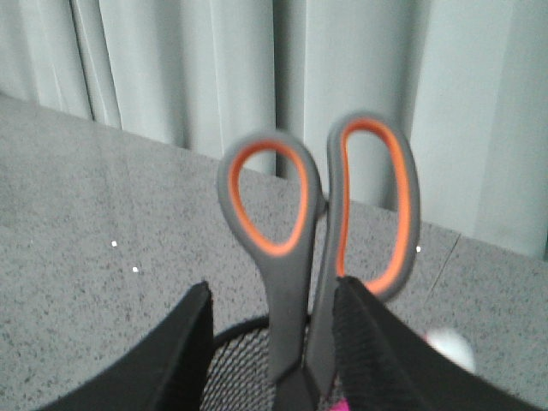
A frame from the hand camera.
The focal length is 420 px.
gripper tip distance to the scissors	5.1 centimetres
